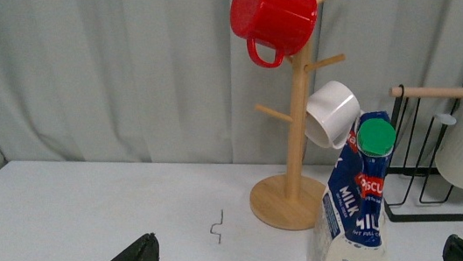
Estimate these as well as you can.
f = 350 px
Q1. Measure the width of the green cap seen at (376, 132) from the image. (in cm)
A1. 3.0 cm

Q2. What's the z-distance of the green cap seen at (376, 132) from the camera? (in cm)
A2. 29.1 cm

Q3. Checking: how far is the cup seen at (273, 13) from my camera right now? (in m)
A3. 0.344 m

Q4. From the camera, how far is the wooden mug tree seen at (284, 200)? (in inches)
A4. 20.4 in

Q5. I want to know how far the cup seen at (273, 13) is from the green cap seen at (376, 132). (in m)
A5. 0.158 m

